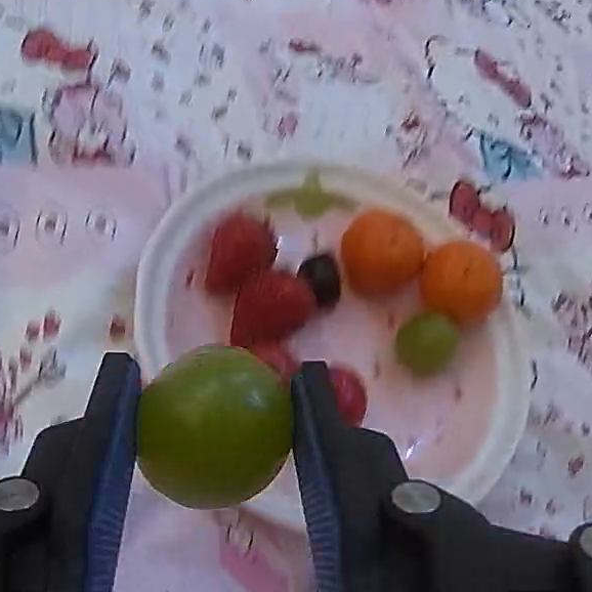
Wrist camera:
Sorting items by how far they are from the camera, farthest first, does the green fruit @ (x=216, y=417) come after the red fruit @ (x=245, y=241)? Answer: Yes
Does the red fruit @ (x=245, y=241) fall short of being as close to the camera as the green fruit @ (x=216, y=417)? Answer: Yes
